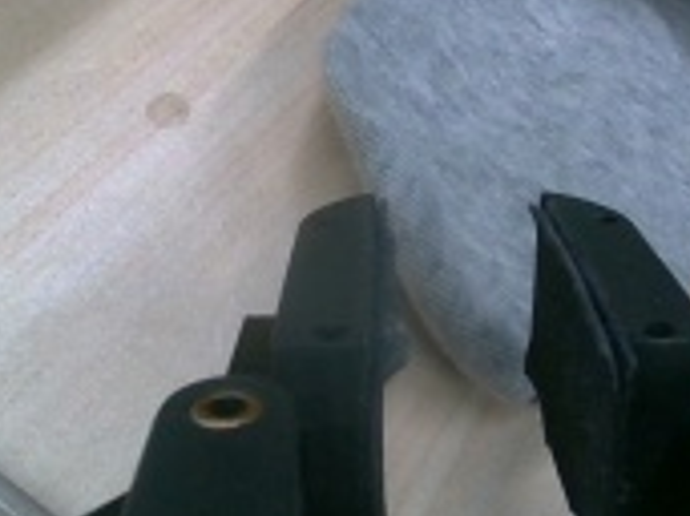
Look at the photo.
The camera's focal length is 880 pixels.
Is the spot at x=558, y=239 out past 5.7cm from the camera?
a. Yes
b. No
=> a
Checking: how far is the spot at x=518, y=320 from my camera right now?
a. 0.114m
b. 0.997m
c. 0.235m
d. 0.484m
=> a
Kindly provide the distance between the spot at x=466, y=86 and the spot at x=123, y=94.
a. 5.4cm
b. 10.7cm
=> a
